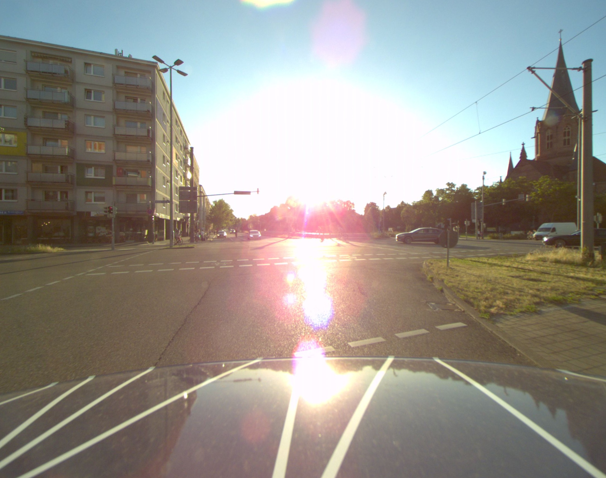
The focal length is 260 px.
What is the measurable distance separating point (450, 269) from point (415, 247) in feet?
34.6

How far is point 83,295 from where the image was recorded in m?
6.62

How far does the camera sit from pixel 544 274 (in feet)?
26.3

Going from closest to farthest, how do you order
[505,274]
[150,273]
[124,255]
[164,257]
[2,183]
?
1. [505,274]
2. [150,273]
3. [164,257]
4. [124,255]
5. [2,183]

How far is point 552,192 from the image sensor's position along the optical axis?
4761 cm

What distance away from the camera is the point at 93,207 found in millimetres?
27953

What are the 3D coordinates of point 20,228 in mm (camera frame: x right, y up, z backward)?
(-32447, 1200, -29531)

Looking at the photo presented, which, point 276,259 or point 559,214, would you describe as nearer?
point 276,259

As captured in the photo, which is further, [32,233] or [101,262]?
[32,233]

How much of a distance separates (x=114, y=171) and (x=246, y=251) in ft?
73.6

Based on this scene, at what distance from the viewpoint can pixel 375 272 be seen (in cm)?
870

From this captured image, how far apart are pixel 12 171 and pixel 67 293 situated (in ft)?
104

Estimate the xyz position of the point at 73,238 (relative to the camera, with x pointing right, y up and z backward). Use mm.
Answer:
(-26708, 84, -29926)

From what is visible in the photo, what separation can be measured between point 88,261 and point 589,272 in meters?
20.6

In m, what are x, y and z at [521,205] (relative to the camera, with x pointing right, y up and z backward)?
(54.53, 8.51, -62.77)

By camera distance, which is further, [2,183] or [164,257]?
[2,183]

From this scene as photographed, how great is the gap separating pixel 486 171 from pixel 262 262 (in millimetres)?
52678

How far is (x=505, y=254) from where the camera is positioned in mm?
13787

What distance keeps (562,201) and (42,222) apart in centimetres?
8135

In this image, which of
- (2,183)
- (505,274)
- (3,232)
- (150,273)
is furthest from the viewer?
(3,232)

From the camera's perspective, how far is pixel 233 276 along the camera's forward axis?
335 inches

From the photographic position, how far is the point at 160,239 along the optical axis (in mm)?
34425

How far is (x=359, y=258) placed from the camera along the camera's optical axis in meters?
12.7
